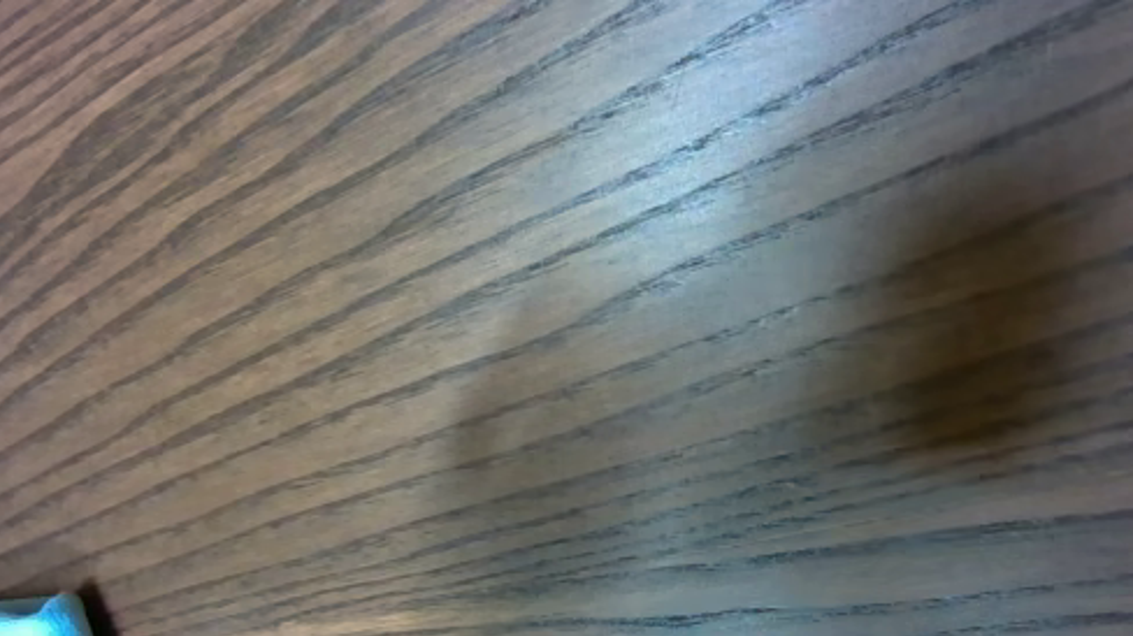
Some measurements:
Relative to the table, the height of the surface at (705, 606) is 0.000 m.
